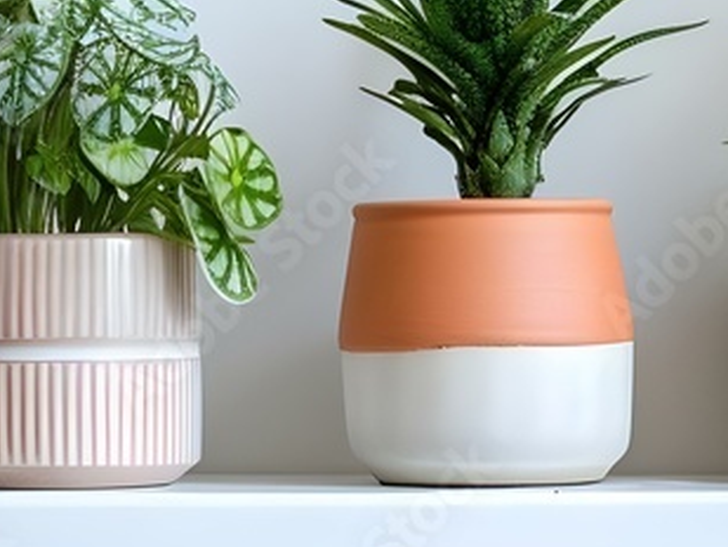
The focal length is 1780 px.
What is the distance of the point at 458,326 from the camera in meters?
0.86

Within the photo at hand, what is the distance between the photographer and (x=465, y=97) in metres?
0.89

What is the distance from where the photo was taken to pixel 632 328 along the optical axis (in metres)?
0.96

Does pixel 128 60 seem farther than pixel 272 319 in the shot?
No

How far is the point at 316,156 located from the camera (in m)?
1.03

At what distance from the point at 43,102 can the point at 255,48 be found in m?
0.21

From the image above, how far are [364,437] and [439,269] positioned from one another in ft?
0.31

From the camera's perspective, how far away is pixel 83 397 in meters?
0.86

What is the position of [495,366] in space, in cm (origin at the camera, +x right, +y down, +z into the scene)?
(6, 4, 86)

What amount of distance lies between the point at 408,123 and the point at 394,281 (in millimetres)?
168

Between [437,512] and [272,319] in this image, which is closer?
[437,512]

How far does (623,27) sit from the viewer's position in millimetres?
1021

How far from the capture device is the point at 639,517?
81cm

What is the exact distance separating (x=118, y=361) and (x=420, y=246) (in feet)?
0.51

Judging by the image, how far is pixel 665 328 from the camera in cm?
102

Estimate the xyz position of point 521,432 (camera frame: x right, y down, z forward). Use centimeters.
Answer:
(8, 8, 86)

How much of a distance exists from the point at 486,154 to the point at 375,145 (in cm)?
14

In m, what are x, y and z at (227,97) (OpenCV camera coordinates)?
(-0.07, -0.09, 0.90)

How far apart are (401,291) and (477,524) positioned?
0.41 ft

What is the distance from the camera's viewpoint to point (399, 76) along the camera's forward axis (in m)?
1.03
